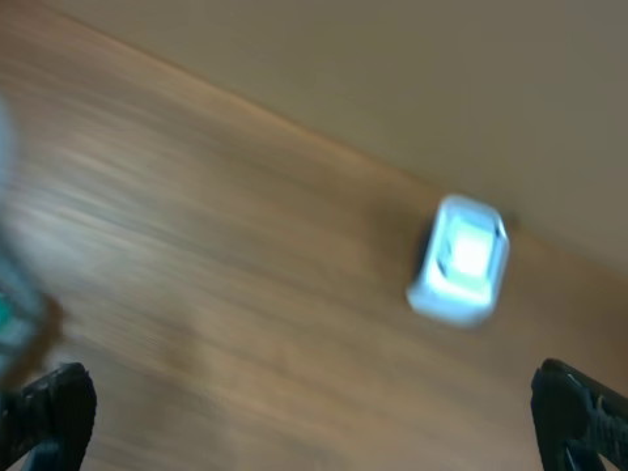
Need depth of the surface at (394,174) from the camera.
[A] 15.8 in
[B] 38.7 in
[C] 24.7 in
=> [C]
So how far is the surface at (606,100) from the surface at (380,151)?
[A] 46.4 in
[B] 10.9 in
[C] 95.8 in
[D] 22.5 in
=> [B]
Find the depth of the surface at (5,212).
[A] 18.6 in
[B] 11.6 in
=> [A]
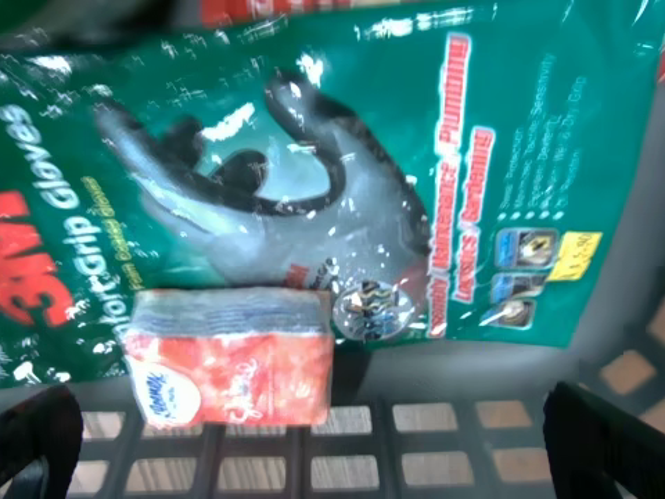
Need depth of the surface at (522,435) from the camera.
[A] 3.0 in
[B] 7.2 in
[C] 4.6 in
=> [B]
So how far is the surface at (581,221) from the surface at (522,435)?
[A] 4.9 in
[B] 3.5 in
=> [B]
Find the depth of the surface at (182,147).
[A] 3.0 in
[B] 19.0 in
[C] 5.6 in
[D] 10.3 in
=> [C]
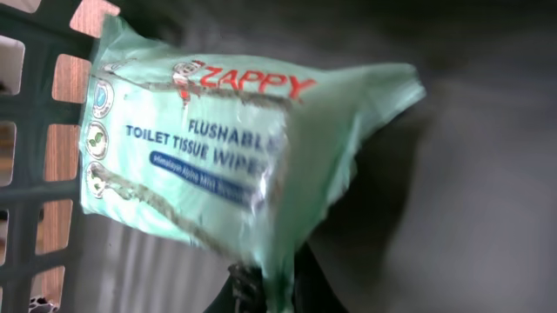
Need depth of the surface at (462,119) from the camera.
[A] 2.2 in
[B] 3.3 in
=> [B]
So how far is the surface at (372,27) from the surface at (174,39)?
[A] 1.5 in
[B] 6.6 in
[C] 3.2 in
=> [C]
Find the depth of the surface at (66,196).
[A] 5.0 in
[B] 2.3 in
[C] 10.6 in
=> [A]
